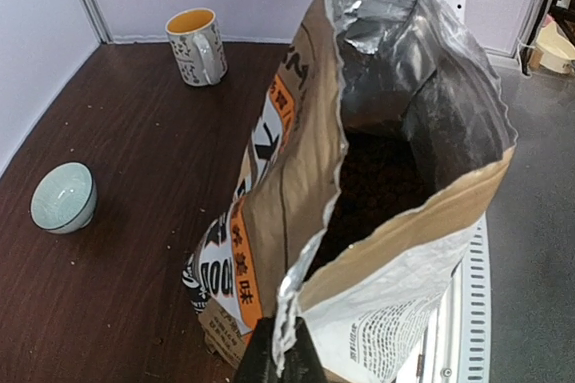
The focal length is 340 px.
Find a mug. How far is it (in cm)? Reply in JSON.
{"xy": [200, 32], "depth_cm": 49.9}
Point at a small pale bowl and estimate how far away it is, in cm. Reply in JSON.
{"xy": [64, 198], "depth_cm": 43.1}
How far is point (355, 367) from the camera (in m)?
0.121
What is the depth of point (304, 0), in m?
0.630
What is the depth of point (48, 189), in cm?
42.0
